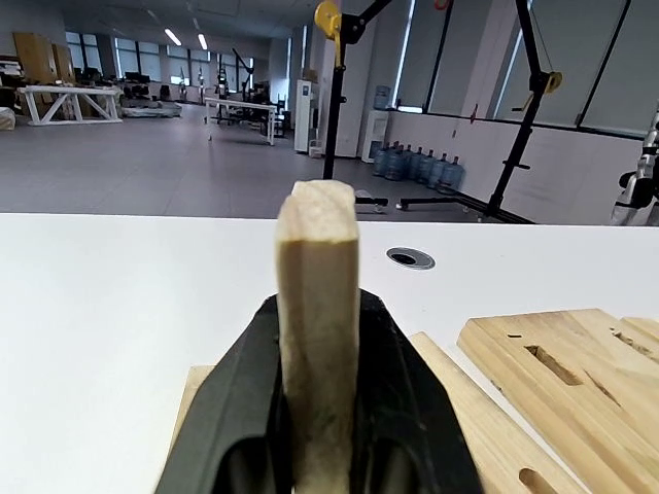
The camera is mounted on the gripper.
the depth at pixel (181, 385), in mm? 169 millimetres
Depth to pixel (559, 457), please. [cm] 15.5 centimetres
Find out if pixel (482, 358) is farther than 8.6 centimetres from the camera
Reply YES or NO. YES
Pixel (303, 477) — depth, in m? 0.062 metres
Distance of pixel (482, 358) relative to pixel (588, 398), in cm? 5.6 centimetres
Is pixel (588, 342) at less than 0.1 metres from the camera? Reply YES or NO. NO
